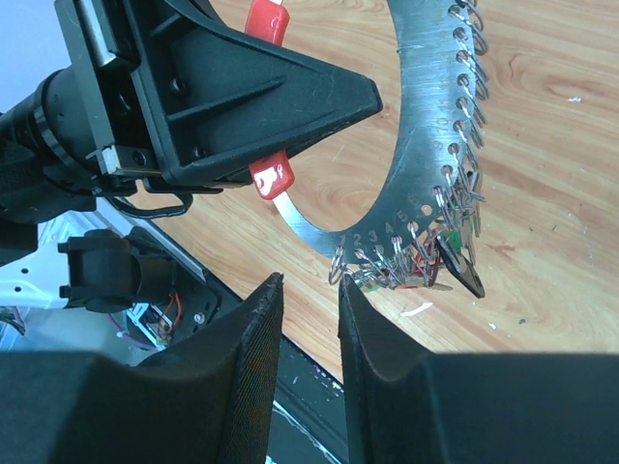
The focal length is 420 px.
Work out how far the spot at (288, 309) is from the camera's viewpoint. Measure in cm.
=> 48.3 centimetres
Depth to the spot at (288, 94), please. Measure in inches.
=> 6.3 inches
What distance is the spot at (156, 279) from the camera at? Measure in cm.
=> 53.0 centimetres
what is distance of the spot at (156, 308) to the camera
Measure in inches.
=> 22.9 inches
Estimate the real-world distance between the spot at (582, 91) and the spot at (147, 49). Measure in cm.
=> 37.1 centimetres
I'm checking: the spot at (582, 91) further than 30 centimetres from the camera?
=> yes
